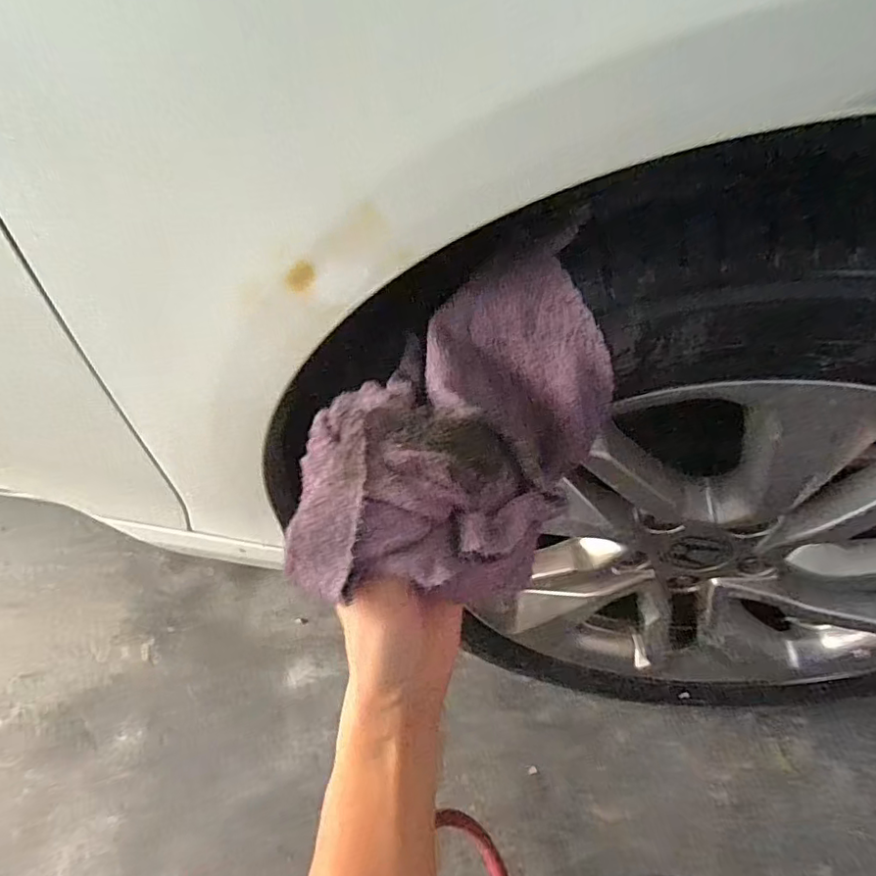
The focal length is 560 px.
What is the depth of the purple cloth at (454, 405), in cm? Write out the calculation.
Edge pixels: (574, 228), (402, 580)
Real size ~ 21.1 cm
Size in pixels = sqrt((574 - 402)**2 + (580 - 228)**2) = 392 px
Depth = focal length * real size / size in pixels = 560 * 21.1 / 392 = 30.1 cm
